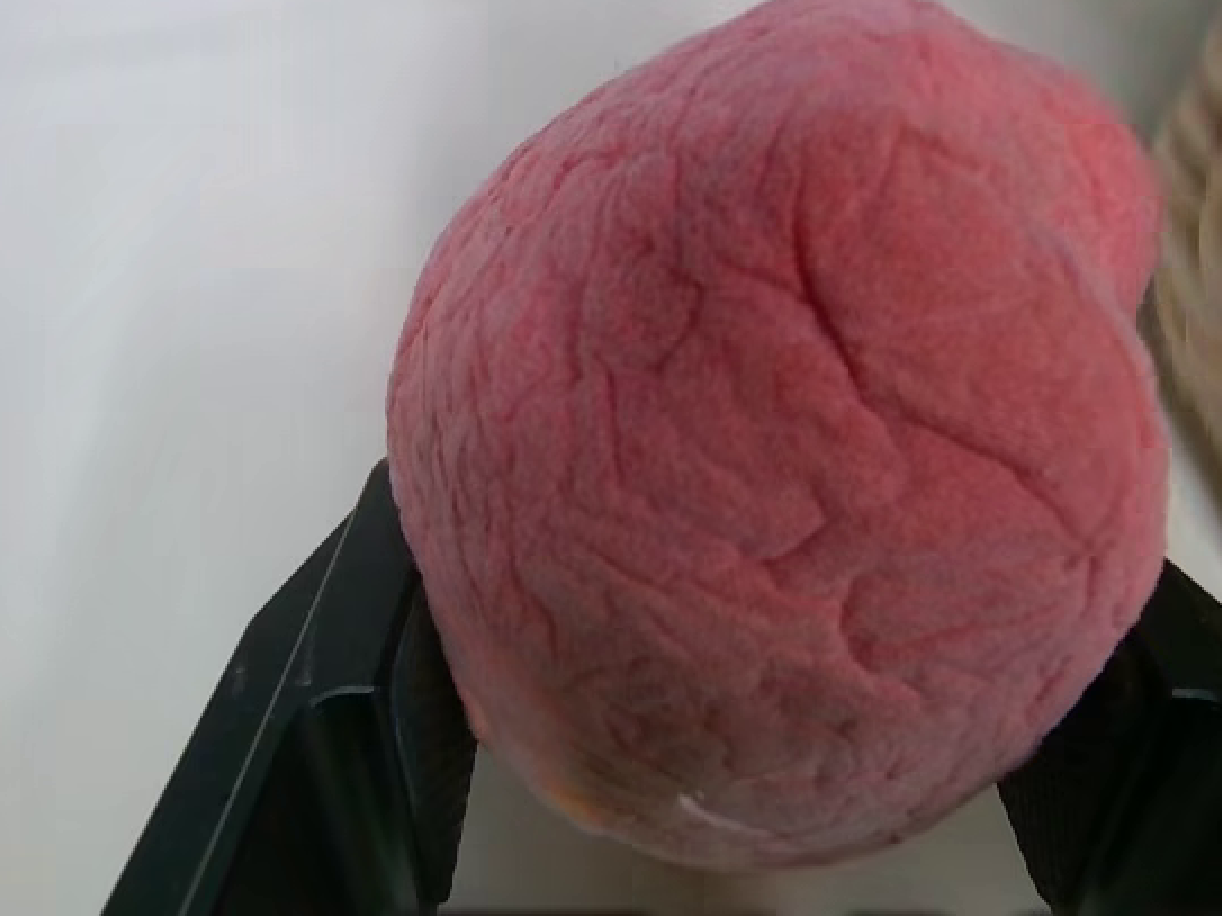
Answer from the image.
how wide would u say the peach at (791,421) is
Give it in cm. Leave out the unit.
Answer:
5.4
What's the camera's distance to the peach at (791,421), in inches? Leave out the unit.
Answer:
2.1
